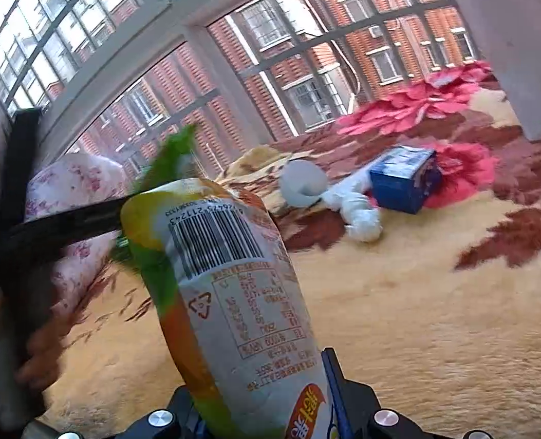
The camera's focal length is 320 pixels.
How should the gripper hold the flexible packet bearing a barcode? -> Gently, without crushing or tearing it.
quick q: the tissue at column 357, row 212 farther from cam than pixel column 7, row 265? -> Yes.
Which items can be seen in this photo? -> A printed packet with a barcode, a small blue box, a crumpled white item, a rounded pale object, a floral pillow and a patterned blanket are in view.
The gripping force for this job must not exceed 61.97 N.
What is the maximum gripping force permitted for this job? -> 61.97 N.
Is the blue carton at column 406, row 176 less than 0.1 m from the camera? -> No.
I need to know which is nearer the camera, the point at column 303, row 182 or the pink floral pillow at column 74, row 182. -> The point at column 303, row 182.
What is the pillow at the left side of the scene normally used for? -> Supporting the head during rest.
